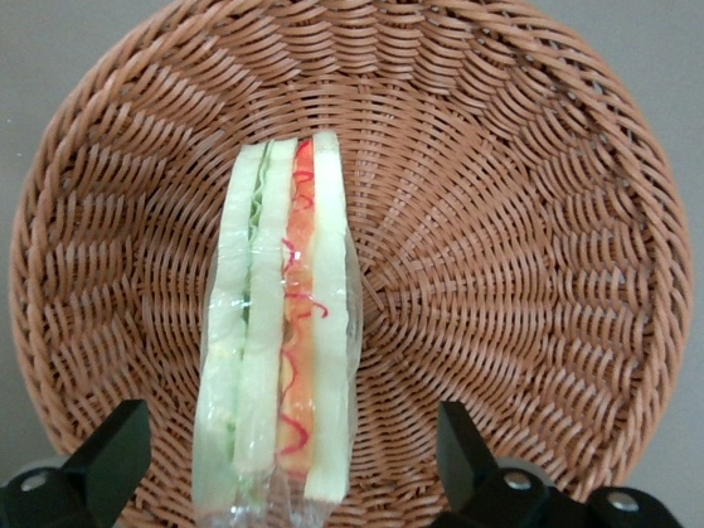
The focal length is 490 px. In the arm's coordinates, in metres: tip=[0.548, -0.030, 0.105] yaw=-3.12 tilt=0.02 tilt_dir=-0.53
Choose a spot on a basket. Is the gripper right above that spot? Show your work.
Basket: at (518, 233)
Going straight down, the gripper lands at: (297, 408)
Gap right in the image ≈ 0.104 m
Gap up in the image ≈ 0.048 m
Image right, in the arm's axes = (cos(yaw), sin(yaw)) = (cos(-3.12), sin(-3.12)) = (-1.000, -0.022)
Image up, in the arm's axes = (-sin(yaw), cos(yaw)) = (0.022, -1.000)
Move = gap right × image right + gap up × image up = 0.104 × (-1.000, -0.022) + 0.048 × (0.022, -1.000) = (-0.103, -0.050) m
Target = tip + move = (0.548, -0.030) + (-0.103, -0.050) = (0.445, -0.080) m
Distance to move = √((-0.103)² + (-0.050)²) = 0.114 m
Lined up (within 0.02 m)? 0.114 ≥ 0.02, so no
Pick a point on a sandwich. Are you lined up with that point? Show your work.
Sandwich: at (281, 347)
Going straight down, the gripper lands at: (297, 408)
Gap right in the image ≈ -0.005 m
Gap up in the image ≈ 0.021 m
Image right, in the arm's axes = (cos(yaw), sin(yaw)) = (cos(-3.12), sin(-3.12)) = (-1.000, -0.022)
Image up, in the arm's axes = (-sin(yaw), cos(yaw)) = (0.022, -1.000)
Move = gap right × image right + gap up × image up = -0.005 × (-1.000, -0.022) + 0.021 × (0.022, -1.000) = (0.005, -0.021) m
Target = tip + move = (0.548, -0.030) + (0.005, -0.021) = (0.553, -0.051) m
Distance to move = √(0.005² + (-0.021)²) = 0.022 m
Lined up (within 0.02 m)? 0.022 ≥ 0.02, so no
